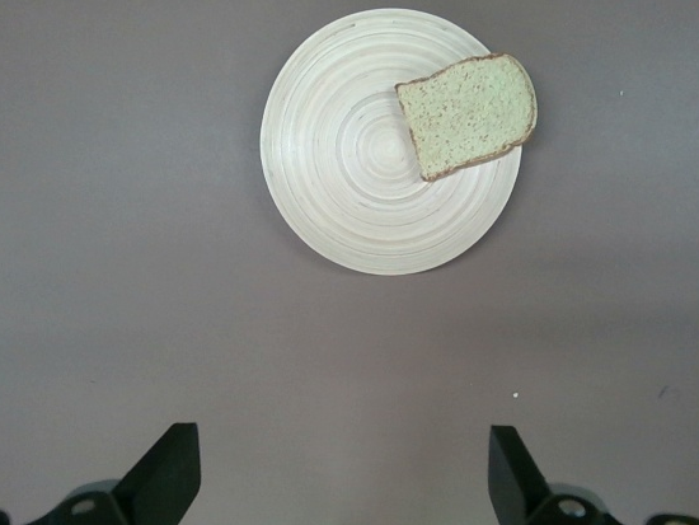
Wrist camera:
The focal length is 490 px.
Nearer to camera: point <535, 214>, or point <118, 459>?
point <535, 214>
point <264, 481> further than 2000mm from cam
No.
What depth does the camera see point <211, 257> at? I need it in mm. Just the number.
658
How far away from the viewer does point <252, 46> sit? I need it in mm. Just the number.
616
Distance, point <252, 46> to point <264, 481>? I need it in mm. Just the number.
581
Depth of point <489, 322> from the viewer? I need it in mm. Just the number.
628
